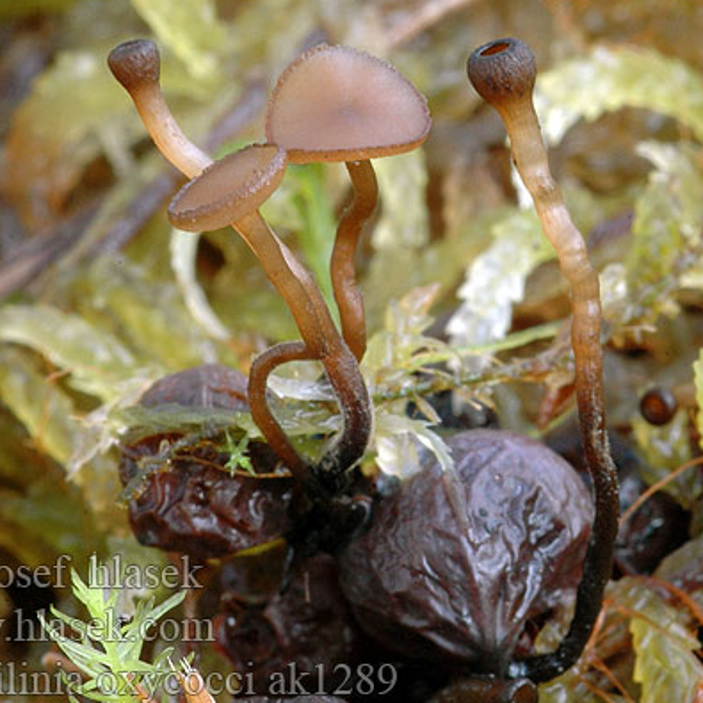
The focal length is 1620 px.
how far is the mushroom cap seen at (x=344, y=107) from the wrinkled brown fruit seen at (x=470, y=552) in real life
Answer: 0.6 inches
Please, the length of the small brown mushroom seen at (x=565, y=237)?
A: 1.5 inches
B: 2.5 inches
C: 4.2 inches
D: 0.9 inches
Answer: D
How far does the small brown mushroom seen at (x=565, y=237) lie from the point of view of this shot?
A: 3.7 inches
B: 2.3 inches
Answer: B
